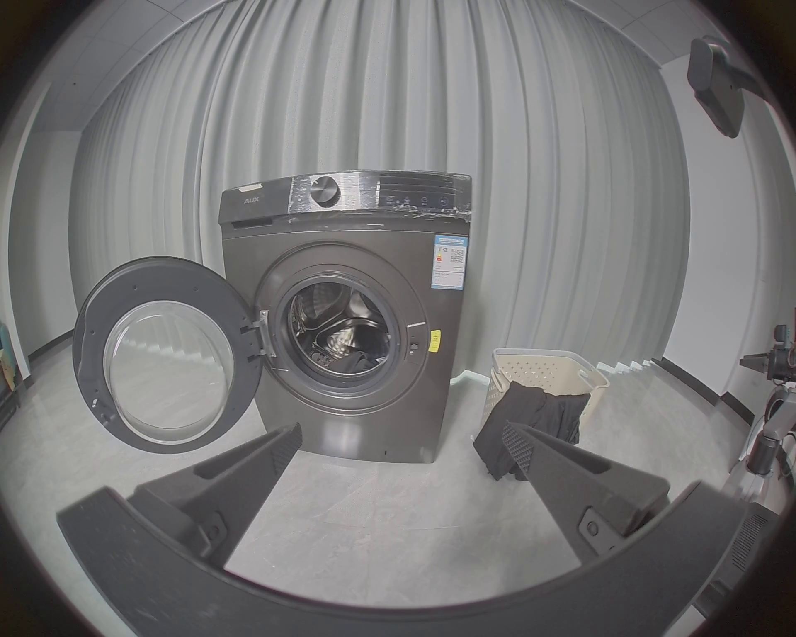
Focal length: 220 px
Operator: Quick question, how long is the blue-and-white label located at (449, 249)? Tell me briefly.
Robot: Best guess, 109 millimeters.
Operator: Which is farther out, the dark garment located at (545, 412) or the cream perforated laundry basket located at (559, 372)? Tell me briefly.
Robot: The cream perforated laundry basket is further.
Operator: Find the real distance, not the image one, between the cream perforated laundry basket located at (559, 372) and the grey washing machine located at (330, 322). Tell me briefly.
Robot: About 949 millimeters apart.
